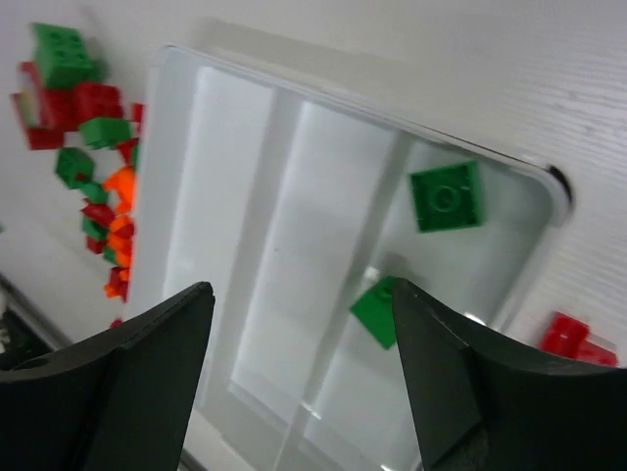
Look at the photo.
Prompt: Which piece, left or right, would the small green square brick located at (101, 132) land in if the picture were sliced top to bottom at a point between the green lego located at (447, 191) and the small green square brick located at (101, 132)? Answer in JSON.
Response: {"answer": "left"}

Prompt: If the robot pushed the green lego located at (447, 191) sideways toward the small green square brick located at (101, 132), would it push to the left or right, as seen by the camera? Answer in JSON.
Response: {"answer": "left"}

